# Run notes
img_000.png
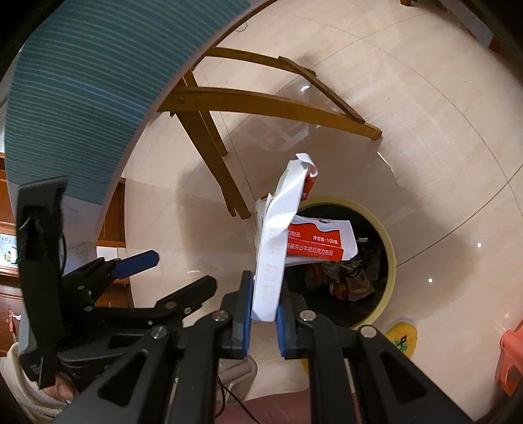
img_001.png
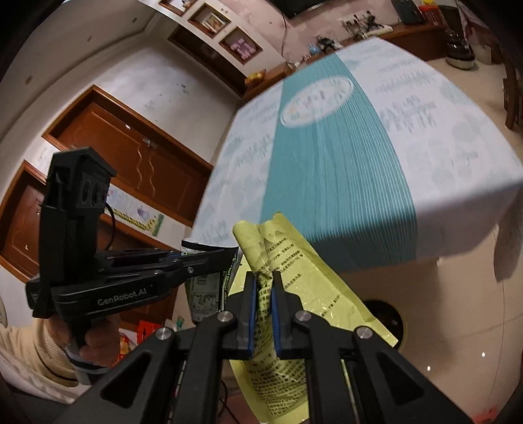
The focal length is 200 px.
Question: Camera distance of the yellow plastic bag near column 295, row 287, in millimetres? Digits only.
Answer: 116

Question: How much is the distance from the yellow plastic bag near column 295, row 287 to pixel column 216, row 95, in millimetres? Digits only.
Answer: 3605

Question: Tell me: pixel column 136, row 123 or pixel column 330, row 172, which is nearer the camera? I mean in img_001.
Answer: pixel column 330, row 172

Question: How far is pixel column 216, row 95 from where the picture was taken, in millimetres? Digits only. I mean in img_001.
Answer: 2817

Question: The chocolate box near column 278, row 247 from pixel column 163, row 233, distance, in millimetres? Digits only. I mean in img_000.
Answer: 1183

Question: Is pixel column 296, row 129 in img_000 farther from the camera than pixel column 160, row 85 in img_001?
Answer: No

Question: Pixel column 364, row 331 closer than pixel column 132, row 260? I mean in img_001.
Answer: Yes

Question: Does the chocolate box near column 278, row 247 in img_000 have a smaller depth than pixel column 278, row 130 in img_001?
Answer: Yes

